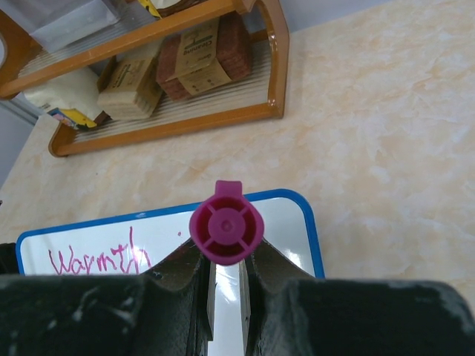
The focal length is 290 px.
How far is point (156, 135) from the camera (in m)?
0.485
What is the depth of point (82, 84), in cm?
52.7
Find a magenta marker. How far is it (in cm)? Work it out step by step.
Position in the image: (226, 226)
Edge pixels: (209, 198), (244, 258)
Span in the image = sqrt((244 - 209)^2 + (258 - 198)^2) = 69 px
Real span: about 1.7 cm
Distance from the camera = focal length * real span / span in the image = 290 * 1.7 / 69 = 7.1 cm
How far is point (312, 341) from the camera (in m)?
0.031
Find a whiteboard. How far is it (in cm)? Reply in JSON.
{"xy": [126, 244], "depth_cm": 24.6}
